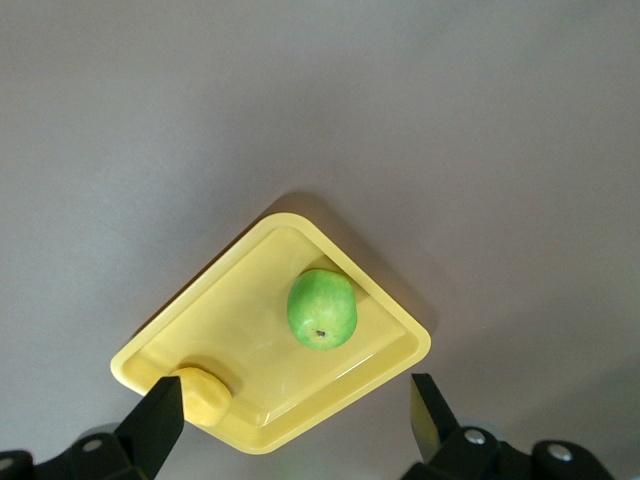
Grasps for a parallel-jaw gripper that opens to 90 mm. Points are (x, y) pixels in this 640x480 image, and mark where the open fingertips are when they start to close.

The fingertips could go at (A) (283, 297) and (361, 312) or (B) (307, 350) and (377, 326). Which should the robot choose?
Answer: A

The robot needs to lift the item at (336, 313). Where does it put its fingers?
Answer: [[279, 308], [363, 306]]

